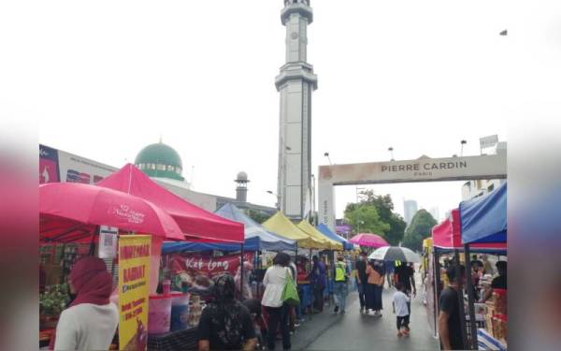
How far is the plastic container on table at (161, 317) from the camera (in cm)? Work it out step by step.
Opposite edges: (160, 294), (158, 334)
Actual size ≈ 40.1 cm
Apparent size = √((160 - 158)² + (334 - 294)²) = 40 px
Focal length ≈ 370 px
Distance from the camera = focal length × actual size / apparent size = 370 × 40.1 / 40 = 370.9 cm
